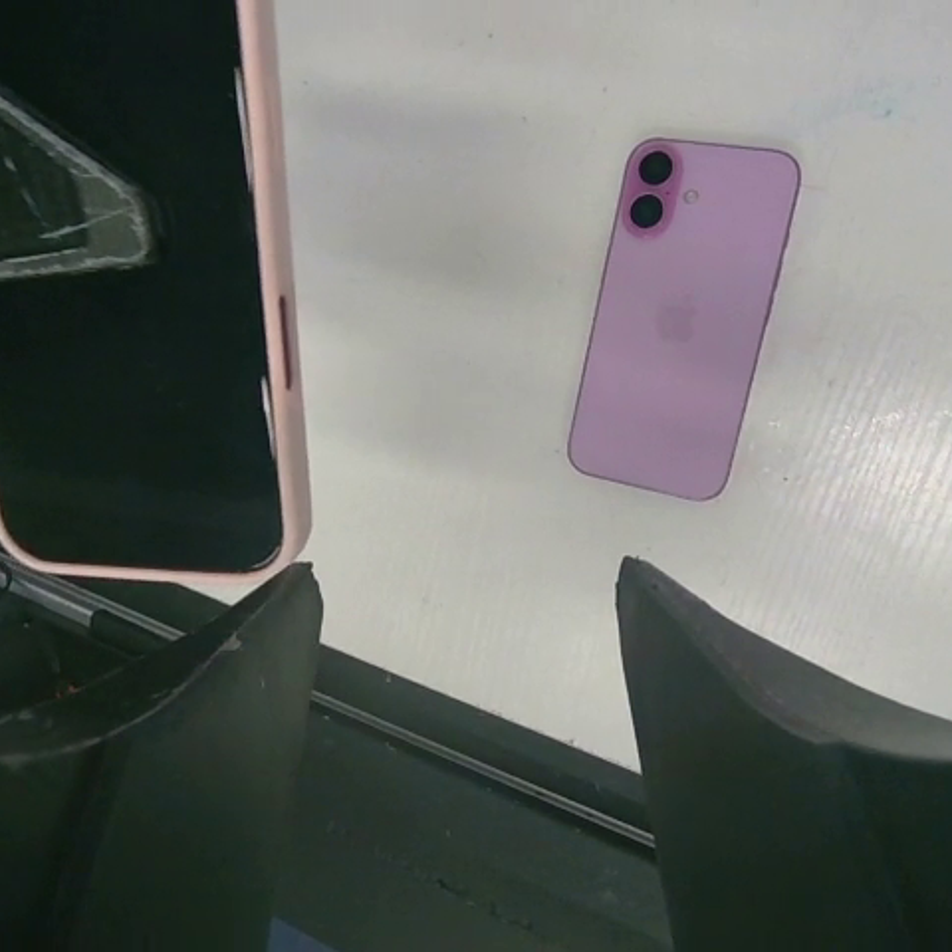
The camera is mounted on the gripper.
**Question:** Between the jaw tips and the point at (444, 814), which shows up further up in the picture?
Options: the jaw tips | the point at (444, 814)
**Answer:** the jaw tips

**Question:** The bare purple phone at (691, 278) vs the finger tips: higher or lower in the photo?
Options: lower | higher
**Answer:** higher

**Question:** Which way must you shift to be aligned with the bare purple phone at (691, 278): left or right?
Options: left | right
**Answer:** right

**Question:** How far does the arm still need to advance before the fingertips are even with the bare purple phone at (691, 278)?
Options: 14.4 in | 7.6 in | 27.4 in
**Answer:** 7.6 in

